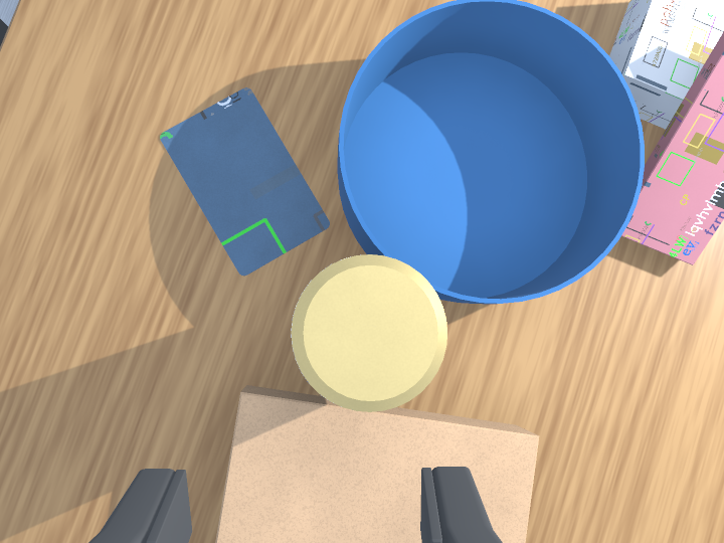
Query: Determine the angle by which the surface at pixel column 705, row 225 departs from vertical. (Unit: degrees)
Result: 58
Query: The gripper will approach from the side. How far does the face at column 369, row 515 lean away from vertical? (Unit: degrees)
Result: 90
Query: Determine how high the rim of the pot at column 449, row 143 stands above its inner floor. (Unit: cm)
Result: 5.6
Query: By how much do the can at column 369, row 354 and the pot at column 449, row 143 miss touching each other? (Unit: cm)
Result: 0.7
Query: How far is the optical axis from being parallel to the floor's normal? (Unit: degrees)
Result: 6
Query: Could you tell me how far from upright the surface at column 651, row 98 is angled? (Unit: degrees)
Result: 0
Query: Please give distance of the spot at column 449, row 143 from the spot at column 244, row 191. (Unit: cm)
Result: 11.1
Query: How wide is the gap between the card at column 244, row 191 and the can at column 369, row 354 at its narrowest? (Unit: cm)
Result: 2.4
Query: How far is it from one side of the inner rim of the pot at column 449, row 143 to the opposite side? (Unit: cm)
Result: 13.6
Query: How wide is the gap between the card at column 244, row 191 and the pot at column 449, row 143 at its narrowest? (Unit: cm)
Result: 0.9
